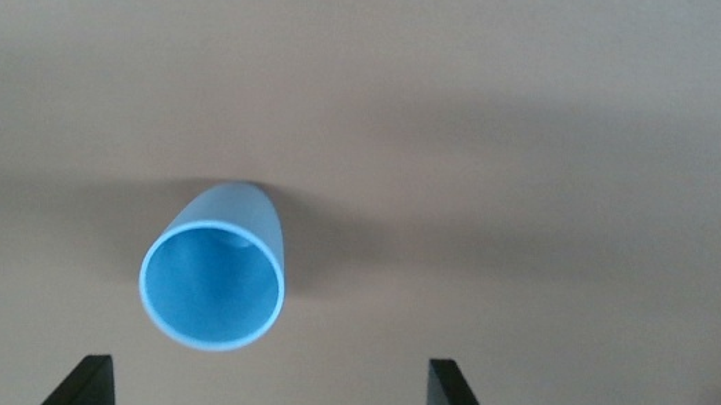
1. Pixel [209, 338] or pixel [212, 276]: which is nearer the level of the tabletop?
Pixel [212, 276]
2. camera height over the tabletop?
Around 36.0 centimeters
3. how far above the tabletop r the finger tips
Around 22.3 centimeters
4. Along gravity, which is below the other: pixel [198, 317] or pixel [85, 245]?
Pixel [85, 245]
